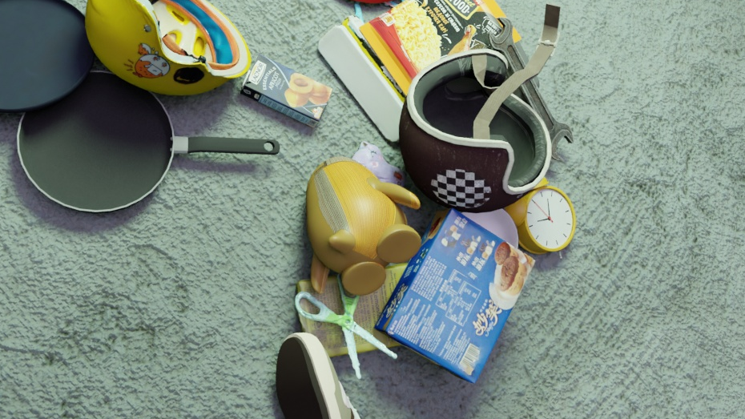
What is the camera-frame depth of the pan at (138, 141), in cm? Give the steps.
Edges: (17, 131), (278, 151)
True size parallel to the image plane ≈ 37.7 cm
Apparent size = √((278 − 17)² + (151 − 131)²) = 262 px
Focal length ≈ 740 px
Depth = focal length × true size ÷ apparent size = 740 × 37.7 ÷ 262 = 106.5 cm
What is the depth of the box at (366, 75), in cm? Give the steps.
Edges: (321, 38), (398, 138)
True size parallel to the image plane ≈ 20.7 cm
Apparent size = √((398 − 321)² + (138 − 38)²) = 126 px
Depth = focal length × true size ÷ apparent size = 740 × 20.7 ÷ 126 = 121.6 cm
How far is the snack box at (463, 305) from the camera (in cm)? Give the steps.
Edges: (502, 210), (426, 358)
True size parallel to the image plane ≈ 24.4 cm
Apparent size = √((502 − 426)² + (358 − 210)²) = 166 px
Depth = focal length × true size ÷ apparent size = 740 × 24.4 ÷ 166 = 108.8 cm
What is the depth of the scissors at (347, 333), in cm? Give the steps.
Edges: (296, 293), (396, 358)
True size parallel to the image plane ≈ 16.6 cm
Apparent size = √((396 − 296)² + (358 − 293)²) = 119 px
Depth = focal length × true size ÷ apparent size = 740 × 16.6 ÷ 119 = 103.2 cm
